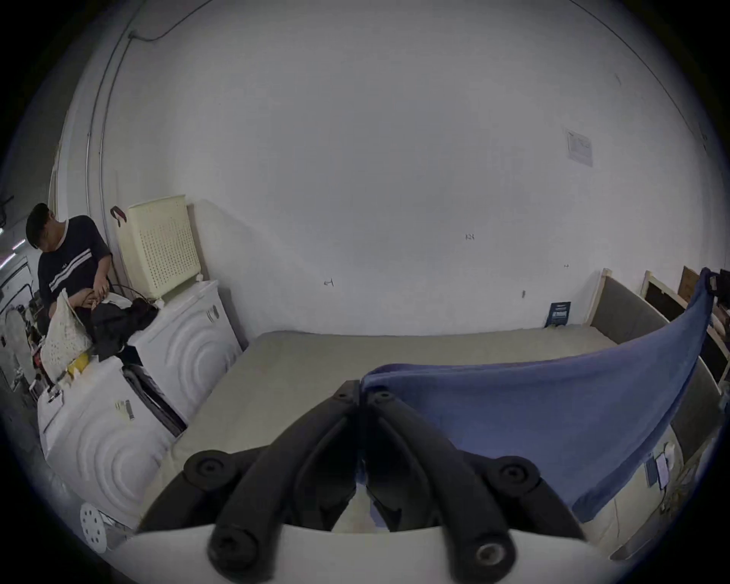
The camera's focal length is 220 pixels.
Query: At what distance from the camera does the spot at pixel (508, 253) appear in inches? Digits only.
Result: 32.6
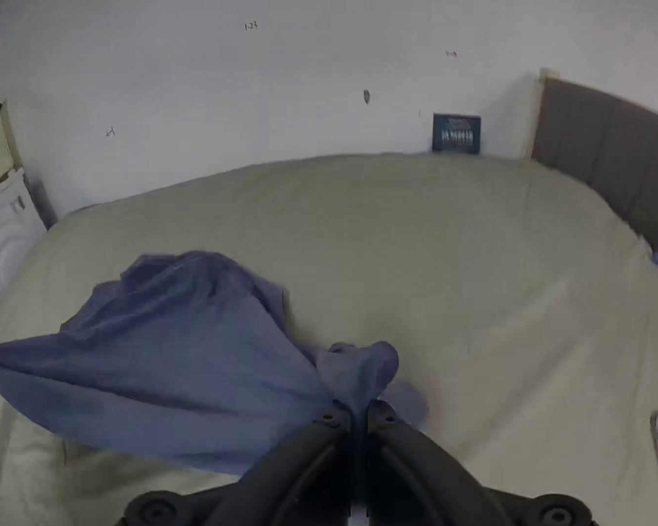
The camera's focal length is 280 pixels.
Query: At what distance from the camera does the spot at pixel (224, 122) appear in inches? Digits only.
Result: 32.7
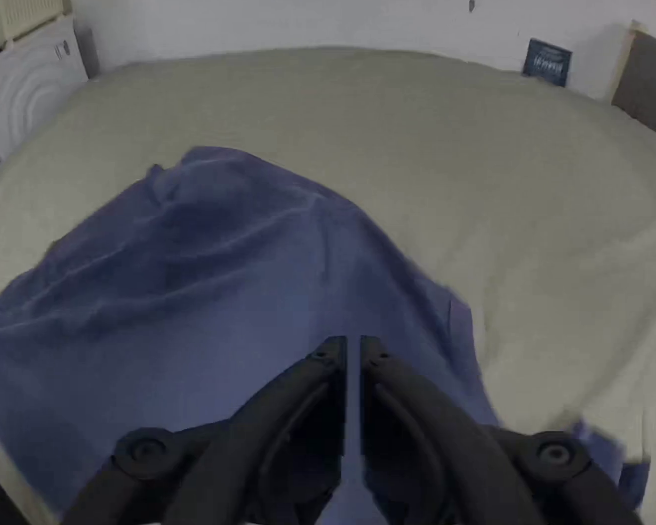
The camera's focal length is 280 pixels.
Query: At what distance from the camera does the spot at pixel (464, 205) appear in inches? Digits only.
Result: 10.2
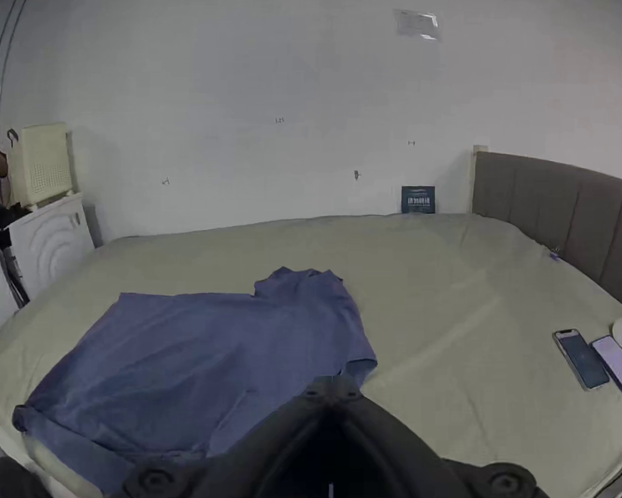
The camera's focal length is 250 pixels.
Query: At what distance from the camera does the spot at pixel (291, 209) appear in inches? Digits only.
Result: 47.7
